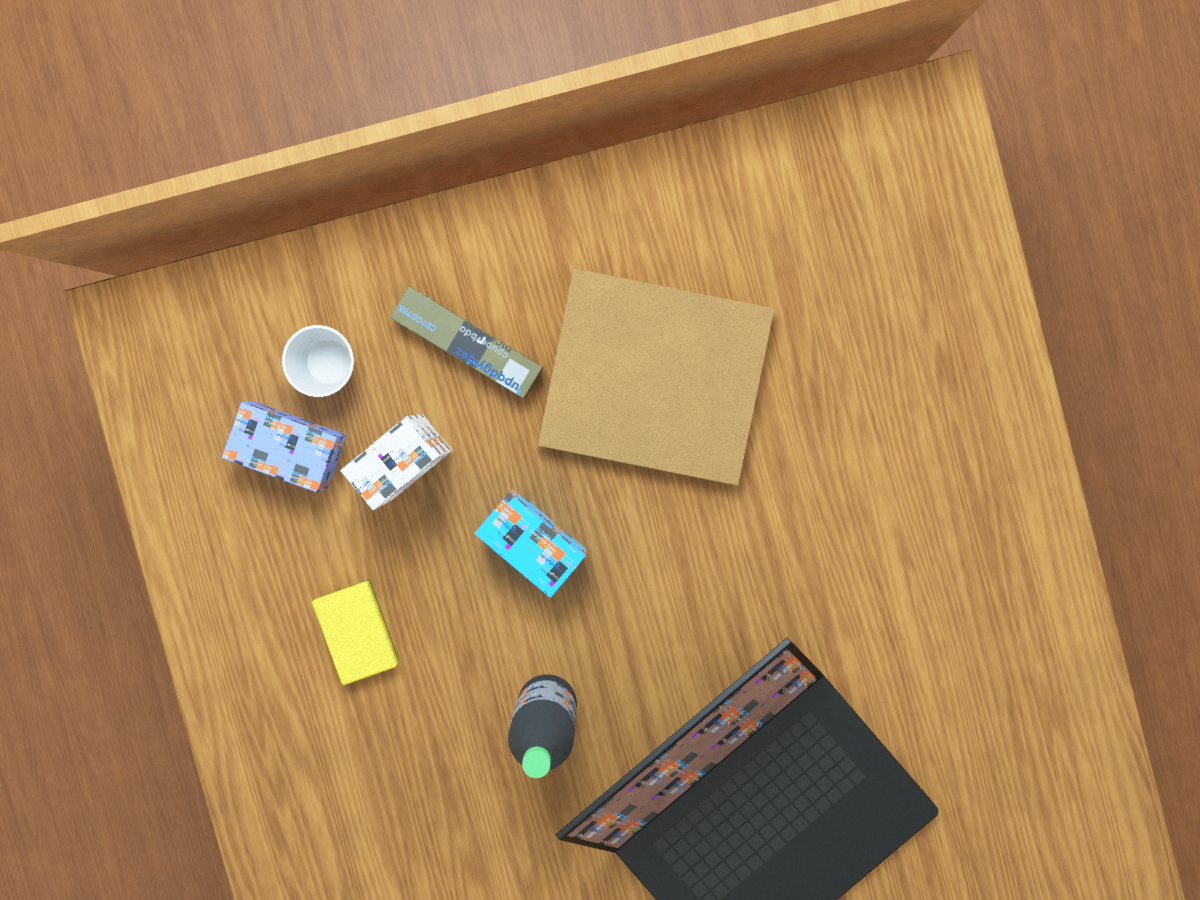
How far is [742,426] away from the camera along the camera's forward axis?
1.83m

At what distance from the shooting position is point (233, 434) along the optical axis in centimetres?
179.4

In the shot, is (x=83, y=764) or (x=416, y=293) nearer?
(x=416, y=293)

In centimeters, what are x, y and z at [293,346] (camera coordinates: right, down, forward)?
(-37.5, -12.7, 180.1)

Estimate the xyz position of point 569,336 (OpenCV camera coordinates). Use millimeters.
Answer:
(-38, -141, 1828)

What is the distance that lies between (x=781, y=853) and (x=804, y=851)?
29 millimetres

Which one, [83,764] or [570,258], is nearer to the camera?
[570,258]

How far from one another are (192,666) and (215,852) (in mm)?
851

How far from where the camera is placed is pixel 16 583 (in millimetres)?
2575

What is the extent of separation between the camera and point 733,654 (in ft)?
6.16

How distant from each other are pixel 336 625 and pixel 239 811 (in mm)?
279

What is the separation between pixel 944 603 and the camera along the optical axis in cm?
187.3

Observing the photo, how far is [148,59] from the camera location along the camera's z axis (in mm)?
2534

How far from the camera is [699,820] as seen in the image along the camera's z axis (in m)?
1.87

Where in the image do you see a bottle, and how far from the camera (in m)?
(543,724), 1.662 m

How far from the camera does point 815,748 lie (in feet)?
6.13

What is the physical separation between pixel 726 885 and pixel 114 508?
1.30 meters
